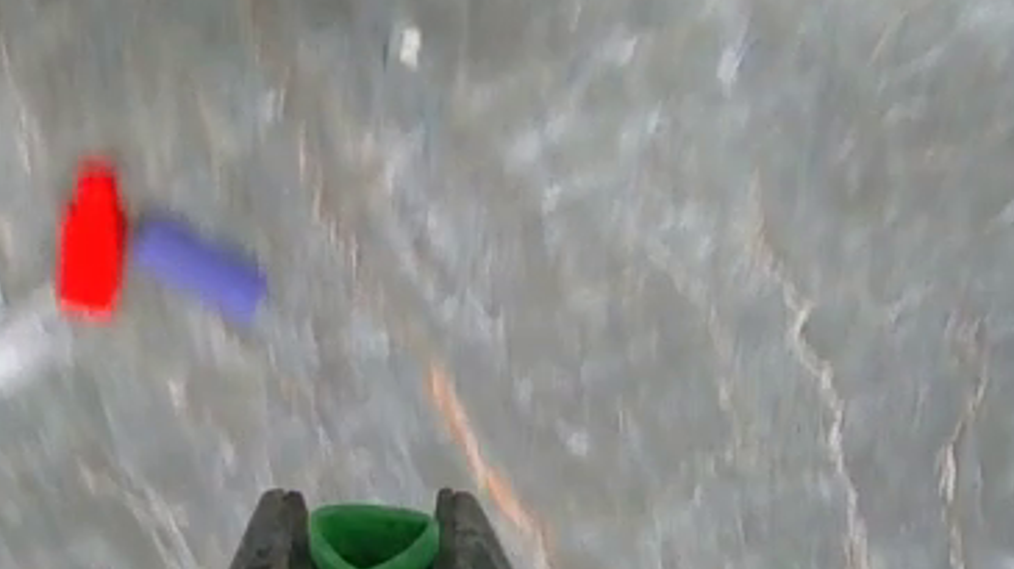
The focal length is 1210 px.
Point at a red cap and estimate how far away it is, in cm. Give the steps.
Location: (95, 209)
Opposite edges: (84, 314), (103, 162)
Size in pixels = √((103 - 84)² + (314 - 162)²) = 153 px
True size ≈ 3.6 cm
Depth = focal length × true size / size in pixels = 1210 × 3.6 / 153 = 28.5 cm
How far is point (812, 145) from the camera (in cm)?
25.1
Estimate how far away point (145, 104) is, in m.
0.257
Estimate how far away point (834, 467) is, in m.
0.297
